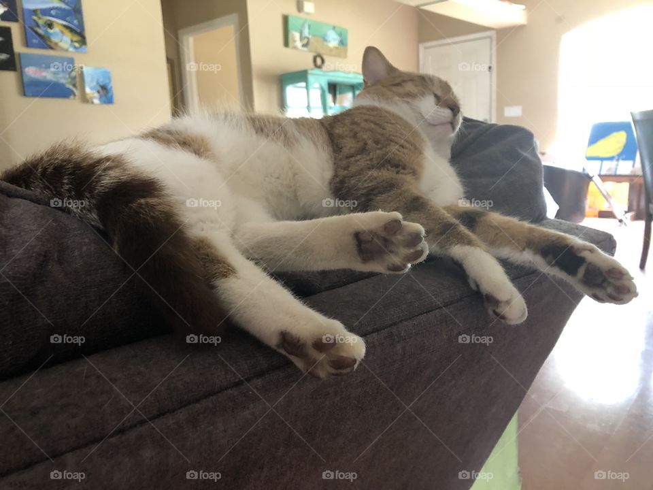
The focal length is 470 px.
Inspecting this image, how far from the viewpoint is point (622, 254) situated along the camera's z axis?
382cm

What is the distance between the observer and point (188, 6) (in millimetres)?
5535

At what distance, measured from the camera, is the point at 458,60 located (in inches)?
273

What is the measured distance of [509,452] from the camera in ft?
4.37

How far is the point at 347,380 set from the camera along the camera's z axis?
654 mm

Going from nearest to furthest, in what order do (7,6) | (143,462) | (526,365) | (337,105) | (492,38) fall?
(143,462) < (526,365) < (7,6) < (337,105) < (492,38)

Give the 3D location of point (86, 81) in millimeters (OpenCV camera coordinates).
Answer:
(-1823, -1244, 3580)

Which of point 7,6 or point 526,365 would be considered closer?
point 526,365

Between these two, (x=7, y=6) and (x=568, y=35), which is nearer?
(x=7, y=6)

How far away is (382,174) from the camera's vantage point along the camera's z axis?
48.7 inches

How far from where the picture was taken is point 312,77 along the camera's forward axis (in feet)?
16.5

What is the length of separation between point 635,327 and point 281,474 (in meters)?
2.43

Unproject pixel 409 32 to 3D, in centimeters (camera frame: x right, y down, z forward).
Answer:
(123, -317, 701)

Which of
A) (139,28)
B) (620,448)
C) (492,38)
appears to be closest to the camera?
(620,448)

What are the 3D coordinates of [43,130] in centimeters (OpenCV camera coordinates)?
(-206, -84, 343)

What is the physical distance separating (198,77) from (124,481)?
241 inches

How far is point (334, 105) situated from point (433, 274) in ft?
15.7

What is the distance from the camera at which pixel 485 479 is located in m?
1.25

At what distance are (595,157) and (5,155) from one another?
5905 millimetres

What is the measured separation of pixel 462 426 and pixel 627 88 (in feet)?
20.2

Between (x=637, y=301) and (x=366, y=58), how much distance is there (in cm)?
221

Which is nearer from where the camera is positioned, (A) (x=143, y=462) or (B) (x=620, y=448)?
(A) (x=143, y=462)

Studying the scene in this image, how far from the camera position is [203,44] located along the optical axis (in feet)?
20.2
